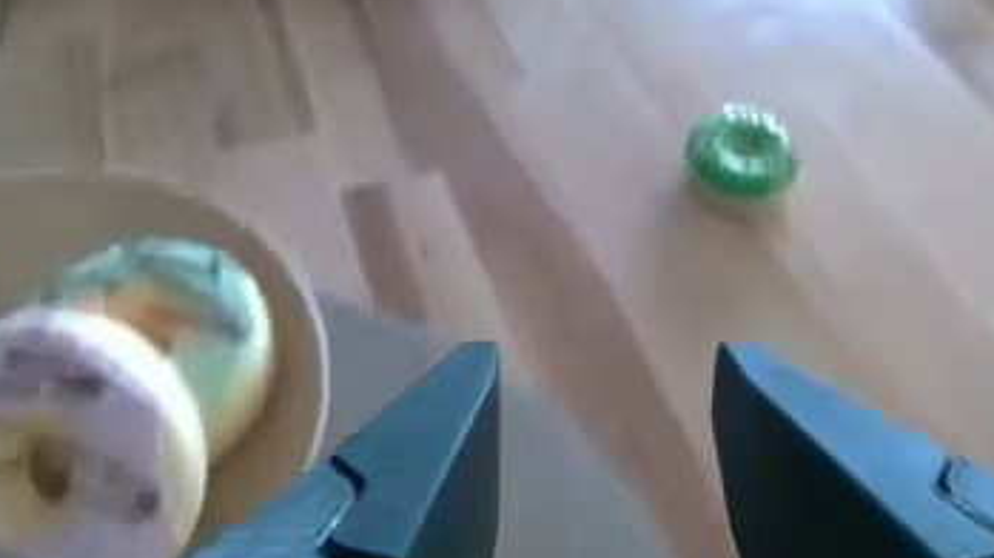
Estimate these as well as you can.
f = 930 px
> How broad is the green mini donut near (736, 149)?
Roughly 4.6 centimeters.
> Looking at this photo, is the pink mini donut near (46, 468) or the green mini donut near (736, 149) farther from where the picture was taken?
The green mini donut.
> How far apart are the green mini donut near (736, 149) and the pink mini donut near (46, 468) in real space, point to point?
Roughly 28.1 centimeters.
